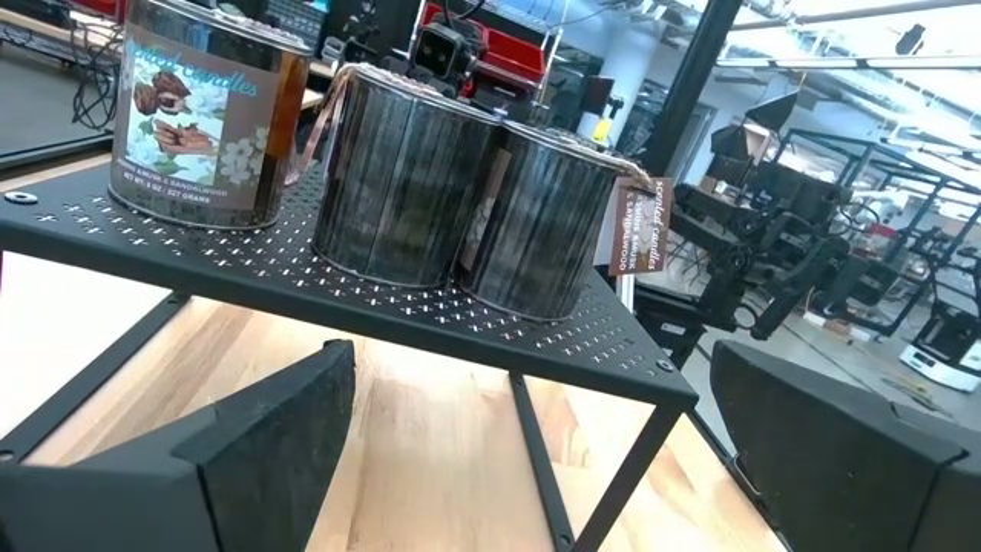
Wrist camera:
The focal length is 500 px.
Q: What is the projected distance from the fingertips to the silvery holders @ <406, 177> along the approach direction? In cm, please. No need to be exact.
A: Estimated 14 cm.
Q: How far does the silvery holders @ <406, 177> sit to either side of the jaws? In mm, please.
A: Just about 52 mm to the left.
